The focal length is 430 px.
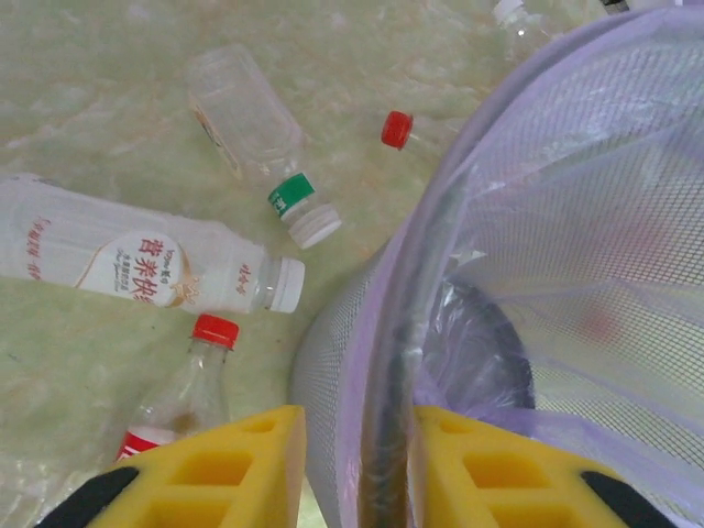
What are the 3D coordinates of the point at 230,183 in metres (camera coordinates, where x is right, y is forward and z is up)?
(-0.102, 0.363, 0.068)

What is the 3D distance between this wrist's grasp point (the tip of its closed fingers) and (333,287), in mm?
275

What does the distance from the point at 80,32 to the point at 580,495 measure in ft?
1.483

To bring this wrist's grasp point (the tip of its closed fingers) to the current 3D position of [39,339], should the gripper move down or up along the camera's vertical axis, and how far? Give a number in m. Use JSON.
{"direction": "down", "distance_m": 0.023}

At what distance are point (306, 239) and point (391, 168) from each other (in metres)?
0.125

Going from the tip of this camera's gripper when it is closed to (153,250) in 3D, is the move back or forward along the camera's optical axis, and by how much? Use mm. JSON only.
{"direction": "forward", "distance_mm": 182}

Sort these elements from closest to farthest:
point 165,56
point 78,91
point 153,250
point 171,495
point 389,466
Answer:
1. point 171,495
2. point 389,466
3. point 153,250
4. point 78,91
5. point 165,56

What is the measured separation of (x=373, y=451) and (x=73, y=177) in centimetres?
34.5

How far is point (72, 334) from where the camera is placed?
307 millimetres

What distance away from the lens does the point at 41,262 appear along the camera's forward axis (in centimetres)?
26.5

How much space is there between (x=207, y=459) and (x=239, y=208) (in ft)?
1.011

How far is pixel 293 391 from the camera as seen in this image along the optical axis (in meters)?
0.323

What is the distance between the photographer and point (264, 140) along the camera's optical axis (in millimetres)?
327

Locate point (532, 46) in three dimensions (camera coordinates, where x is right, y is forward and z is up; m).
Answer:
(0.211, 0.499, 0.252)

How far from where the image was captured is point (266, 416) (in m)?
0.083

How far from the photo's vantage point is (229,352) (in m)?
0.332

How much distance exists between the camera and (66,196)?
0.894 feet

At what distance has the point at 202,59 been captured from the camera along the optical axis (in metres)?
0.330

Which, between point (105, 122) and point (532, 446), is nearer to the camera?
point (532, 446)

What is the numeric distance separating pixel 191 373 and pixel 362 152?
0.792ft

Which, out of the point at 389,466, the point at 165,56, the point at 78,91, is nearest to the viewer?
the point at 389,466

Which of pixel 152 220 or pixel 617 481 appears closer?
pixel 617 481

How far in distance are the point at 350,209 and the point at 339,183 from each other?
2.6cm

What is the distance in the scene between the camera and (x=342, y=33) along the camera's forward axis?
428 millimetres

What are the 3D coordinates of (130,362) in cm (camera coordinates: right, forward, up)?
(-16.2, 31.3, -7.2)

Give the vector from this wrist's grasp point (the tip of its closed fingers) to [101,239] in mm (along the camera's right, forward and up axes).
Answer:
(-159, 176, 45)

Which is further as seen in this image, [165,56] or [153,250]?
[165,56]
